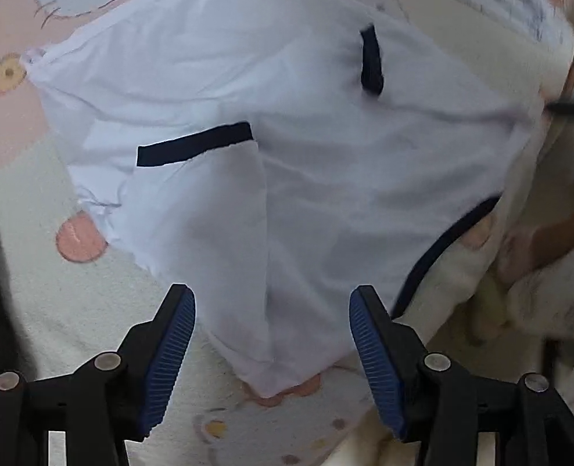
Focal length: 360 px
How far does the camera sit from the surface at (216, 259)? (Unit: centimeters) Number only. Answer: 26.8
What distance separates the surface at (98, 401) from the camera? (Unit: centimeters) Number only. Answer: 6.4
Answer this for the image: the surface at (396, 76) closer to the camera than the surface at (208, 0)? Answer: Yes.
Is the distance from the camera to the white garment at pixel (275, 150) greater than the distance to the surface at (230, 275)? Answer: Yes.
